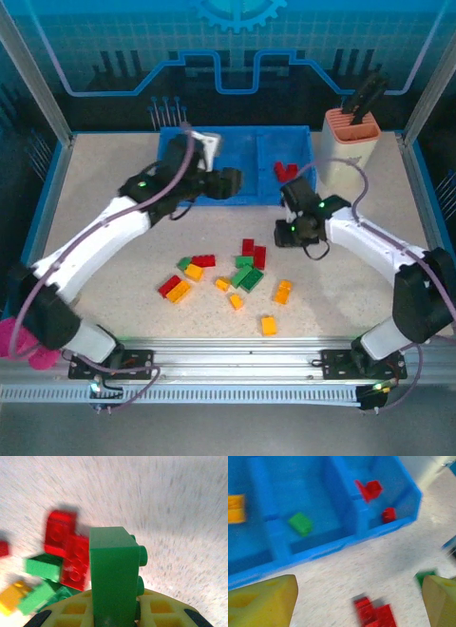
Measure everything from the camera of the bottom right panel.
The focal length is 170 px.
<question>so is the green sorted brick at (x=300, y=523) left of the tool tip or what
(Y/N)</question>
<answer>Y</answer>
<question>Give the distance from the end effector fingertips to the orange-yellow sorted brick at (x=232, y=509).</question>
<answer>330 mm</answer>
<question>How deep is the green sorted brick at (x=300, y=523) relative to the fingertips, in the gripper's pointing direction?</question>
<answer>242 mm</answer>
